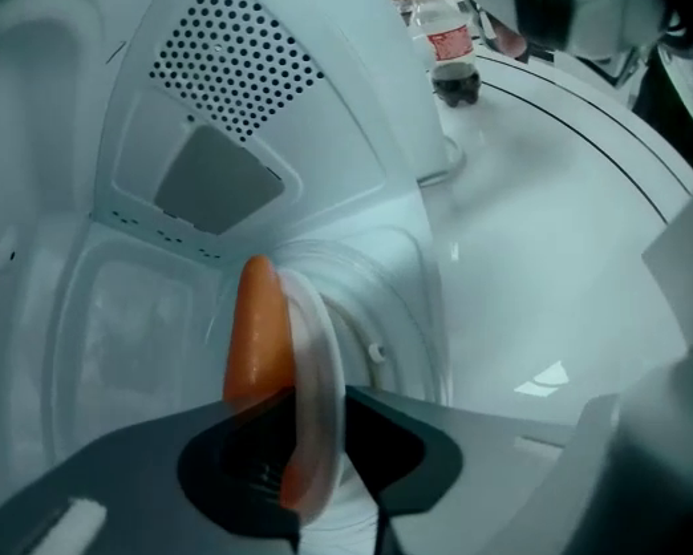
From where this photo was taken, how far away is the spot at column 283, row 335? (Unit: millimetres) 107
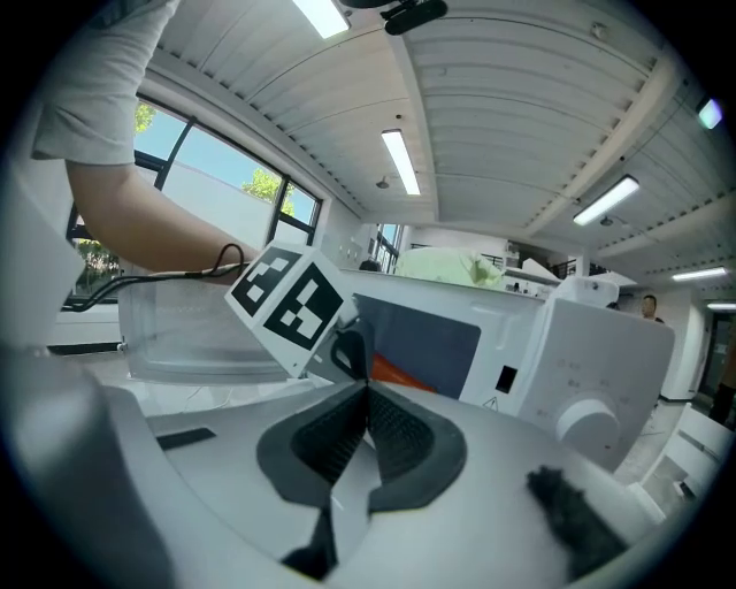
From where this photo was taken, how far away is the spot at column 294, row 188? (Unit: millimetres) 2586
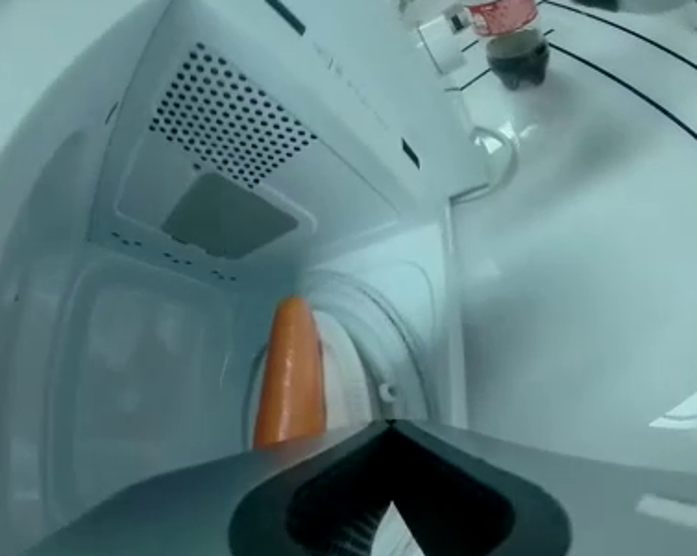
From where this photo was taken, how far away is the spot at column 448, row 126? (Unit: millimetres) 158
